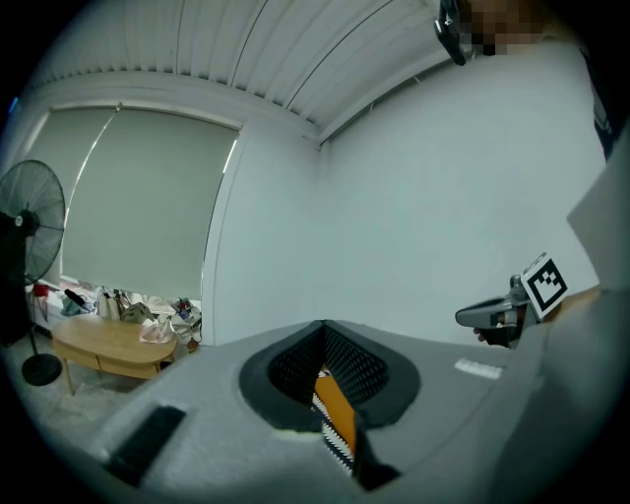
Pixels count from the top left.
Depth of the spot at pixel (x=429, y=179) from the viewer, in m?
0.753 m
Depth of the spot at pixel (x=335, y=287) from the viewer, in m?
1.289 m
Depth of the spot at pixel (x=242, y=139) from the viewer, in m?
1.216 m
Depth of the spot at pixel (x=257, y=290) from the viewer, in m?
1.235 m
Depth of the spot at pixel (x=242, y=240) from the viewer, in m?
1.198 m
